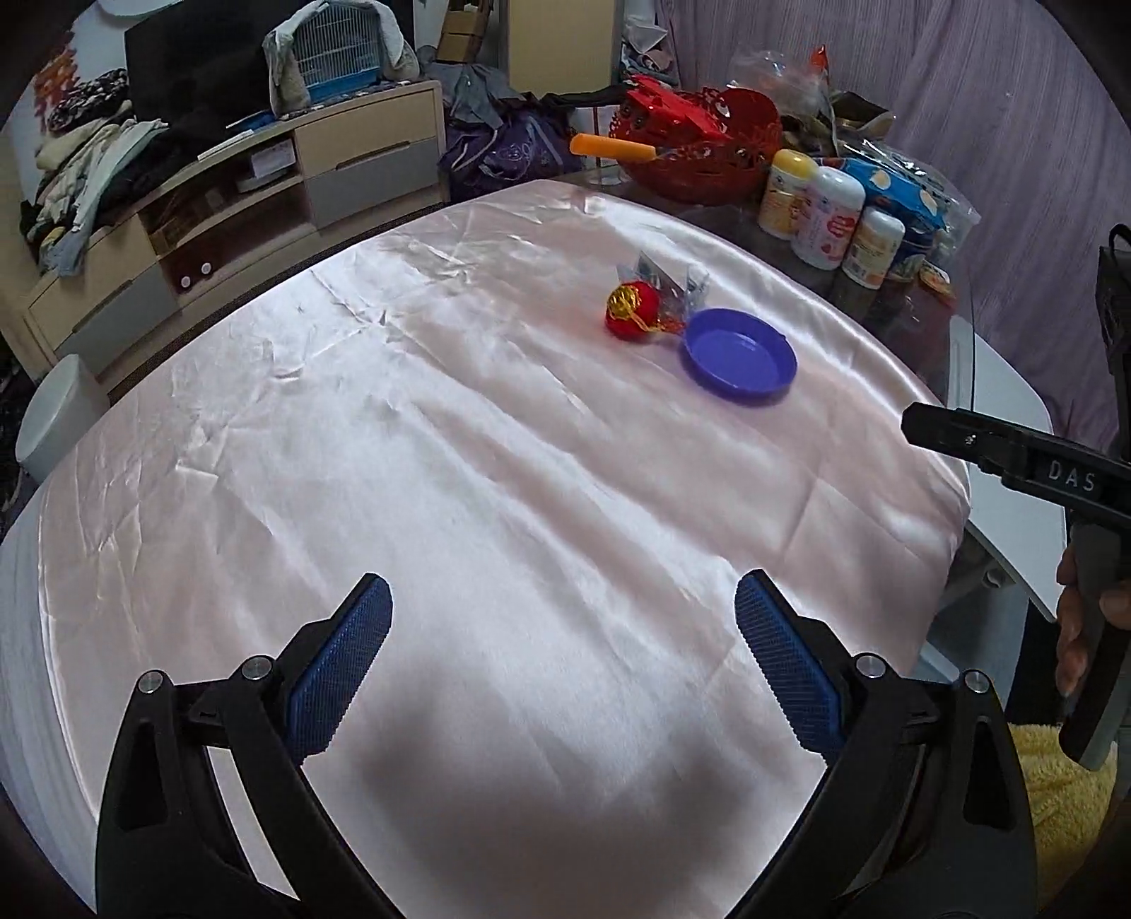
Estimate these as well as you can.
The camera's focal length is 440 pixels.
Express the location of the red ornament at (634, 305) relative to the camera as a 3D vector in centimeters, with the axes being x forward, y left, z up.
(25.1, -4.1, 9.1)

